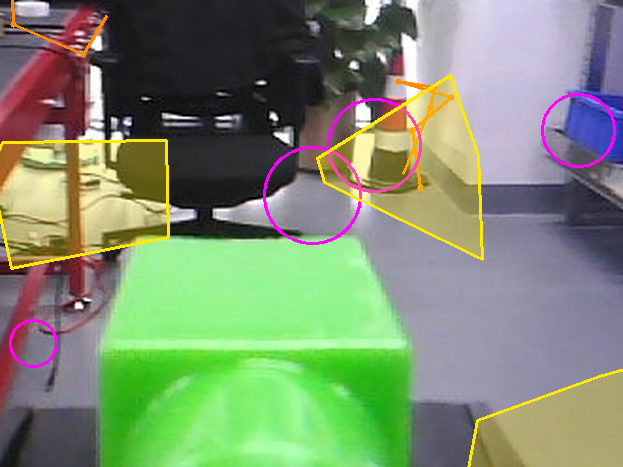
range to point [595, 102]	9.0 ft
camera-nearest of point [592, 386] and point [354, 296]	point [354, 296]
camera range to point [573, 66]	10.0 ft
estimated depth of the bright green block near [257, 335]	0.3 ft
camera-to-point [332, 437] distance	0.3 ft
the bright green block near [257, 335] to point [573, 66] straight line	10.2 ft
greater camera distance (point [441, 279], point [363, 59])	point [363, 59]
